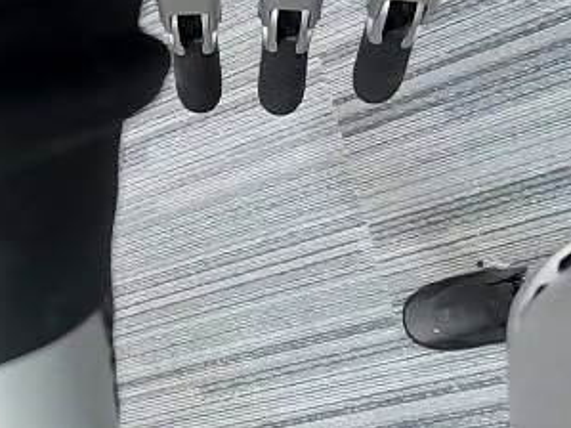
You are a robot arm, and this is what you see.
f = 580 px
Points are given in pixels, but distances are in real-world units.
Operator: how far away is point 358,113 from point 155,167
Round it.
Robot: ~24cm.
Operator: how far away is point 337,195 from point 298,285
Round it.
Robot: ~10cm.
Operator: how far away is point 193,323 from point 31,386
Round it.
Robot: ~58cm.
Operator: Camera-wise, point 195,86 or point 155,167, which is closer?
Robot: Point 195,86.
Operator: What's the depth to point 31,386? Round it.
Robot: ~7cm.
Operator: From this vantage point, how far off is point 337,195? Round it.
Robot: ~61cm.
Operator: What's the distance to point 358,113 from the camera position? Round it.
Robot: ~61cm.
